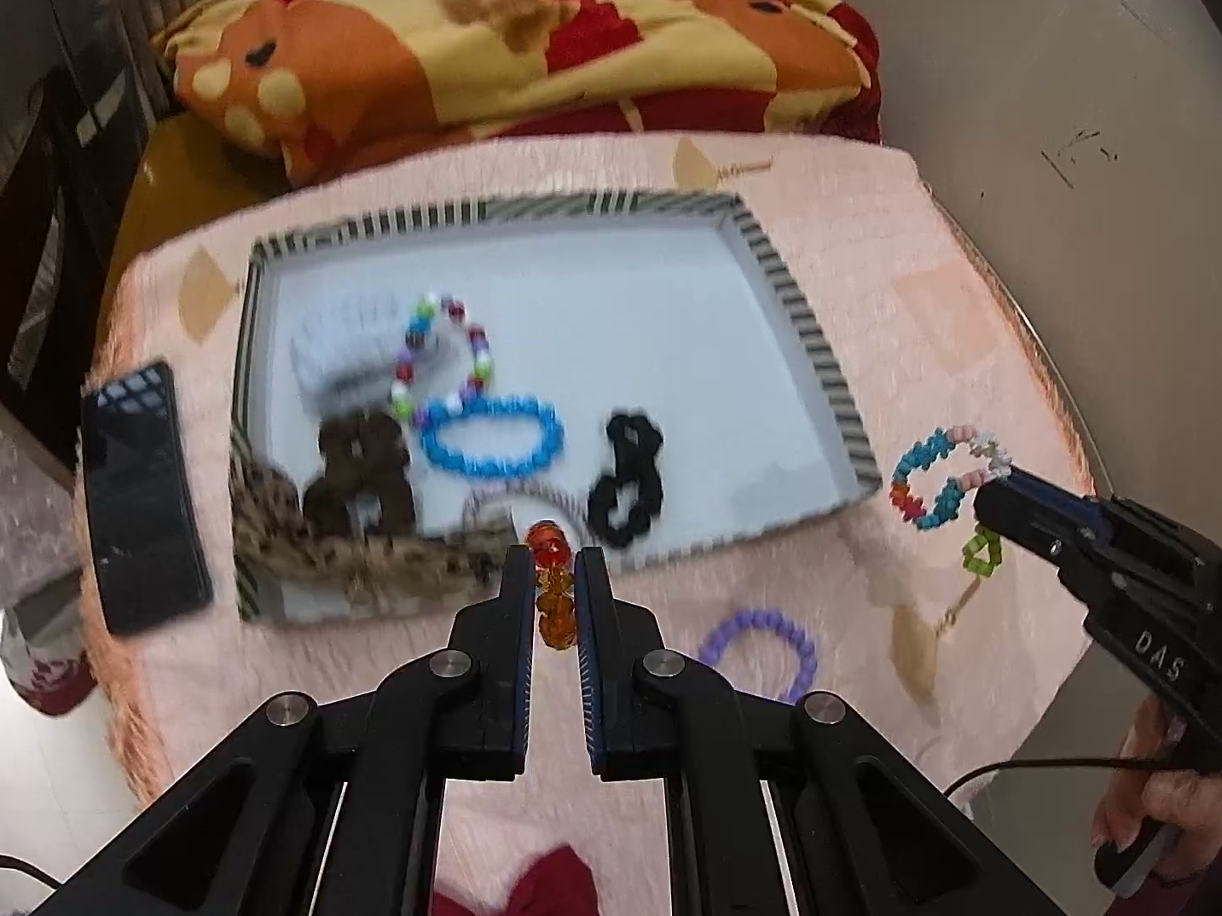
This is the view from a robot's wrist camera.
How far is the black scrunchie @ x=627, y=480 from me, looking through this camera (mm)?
Close to 260 mm.
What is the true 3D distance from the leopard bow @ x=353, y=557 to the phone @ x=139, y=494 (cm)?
Somewhere around 14.5 cm.
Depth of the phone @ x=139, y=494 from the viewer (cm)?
22.7 cm.
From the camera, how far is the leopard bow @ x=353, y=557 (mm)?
Approximately 217 mm.
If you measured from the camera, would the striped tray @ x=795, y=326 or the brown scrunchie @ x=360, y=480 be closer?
The brown scrunchie, by the look of it.
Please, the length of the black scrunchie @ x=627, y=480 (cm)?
Roughly 7.3 cm at its longest.
